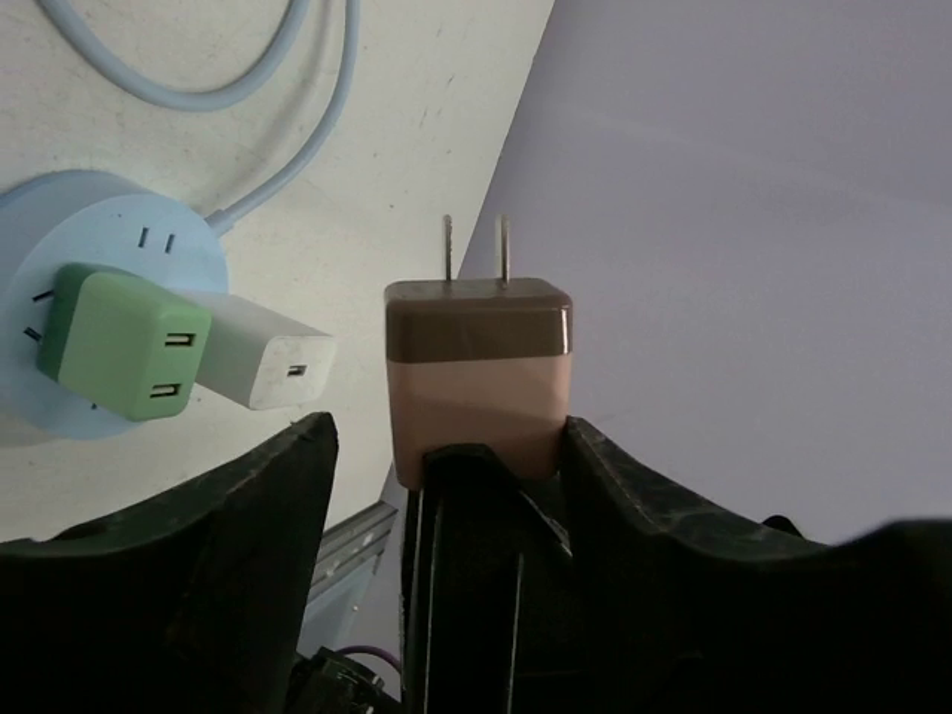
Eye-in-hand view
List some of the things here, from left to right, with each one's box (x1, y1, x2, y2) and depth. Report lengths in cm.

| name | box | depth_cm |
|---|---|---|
| light blue power strip | [0, 171, 228, 439] | 18.6 |
| green USB charger | [37, 263, 211, 422] | 18.2 |
| white USB charger | [181, 292, 336, 411] | 21.8 |

